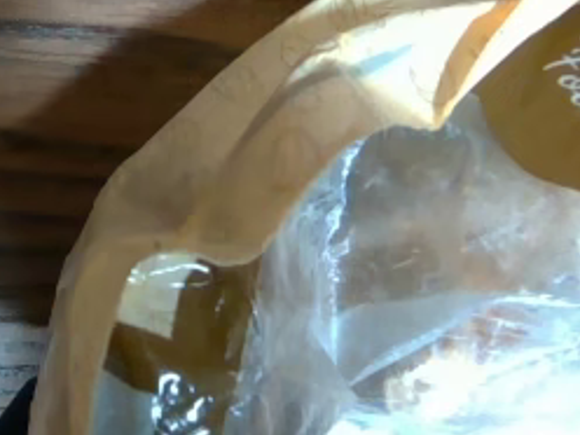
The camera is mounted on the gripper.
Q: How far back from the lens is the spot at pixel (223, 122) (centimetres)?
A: 8.9
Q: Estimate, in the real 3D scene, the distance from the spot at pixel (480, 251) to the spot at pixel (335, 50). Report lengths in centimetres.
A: 3.3
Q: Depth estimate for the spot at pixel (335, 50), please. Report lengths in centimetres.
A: 9.1
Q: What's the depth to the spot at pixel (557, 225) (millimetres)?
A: 106
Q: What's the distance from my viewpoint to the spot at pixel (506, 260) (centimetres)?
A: 10.4
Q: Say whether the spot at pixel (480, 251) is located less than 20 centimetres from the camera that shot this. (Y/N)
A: Y.
